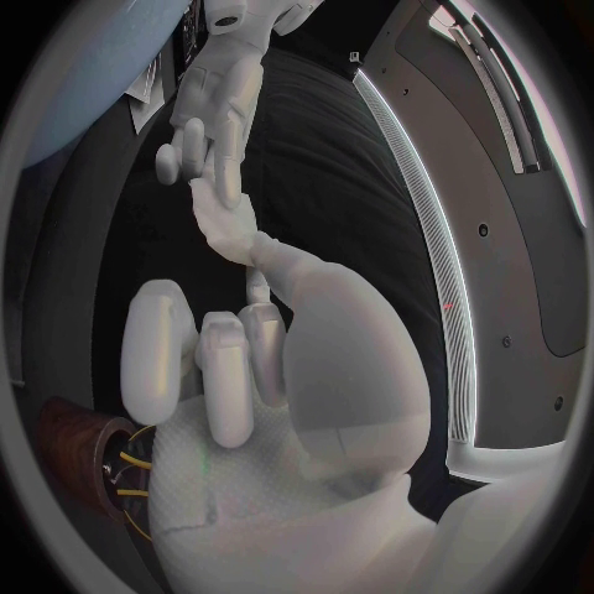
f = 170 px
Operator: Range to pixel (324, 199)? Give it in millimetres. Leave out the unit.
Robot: 779
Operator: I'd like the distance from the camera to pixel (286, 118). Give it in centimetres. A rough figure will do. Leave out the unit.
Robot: 83
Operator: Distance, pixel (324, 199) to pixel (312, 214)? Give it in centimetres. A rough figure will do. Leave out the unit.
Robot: 13
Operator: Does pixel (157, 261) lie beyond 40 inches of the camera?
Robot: No
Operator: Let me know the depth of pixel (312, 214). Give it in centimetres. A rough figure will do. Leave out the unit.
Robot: 72
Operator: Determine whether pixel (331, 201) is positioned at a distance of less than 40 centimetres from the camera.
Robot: No
